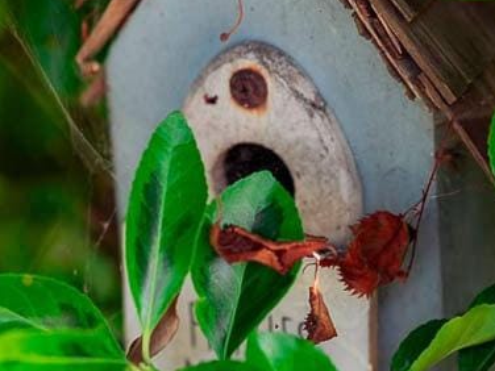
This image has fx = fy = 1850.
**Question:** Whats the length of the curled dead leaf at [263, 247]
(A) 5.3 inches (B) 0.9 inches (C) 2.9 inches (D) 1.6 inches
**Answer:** D

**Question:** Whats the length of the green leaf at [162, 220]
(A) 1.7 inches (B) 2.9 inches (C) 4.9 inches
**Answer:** B

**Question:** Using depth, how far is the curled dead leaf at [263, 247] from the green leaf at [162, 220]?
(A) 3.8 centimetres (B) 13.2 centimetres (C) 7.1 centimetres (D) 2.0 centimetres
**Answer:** A

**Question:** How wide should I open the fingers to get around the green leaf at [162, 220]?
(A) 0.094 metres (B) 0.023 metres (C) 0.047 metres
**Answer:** B

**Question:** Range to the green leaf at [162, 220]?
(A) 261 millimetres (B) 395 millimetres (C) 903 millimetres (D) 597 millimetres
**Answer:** D

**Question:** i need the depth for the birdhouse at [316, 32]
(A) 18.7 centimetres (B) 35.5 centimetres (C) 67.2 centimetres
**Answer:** C

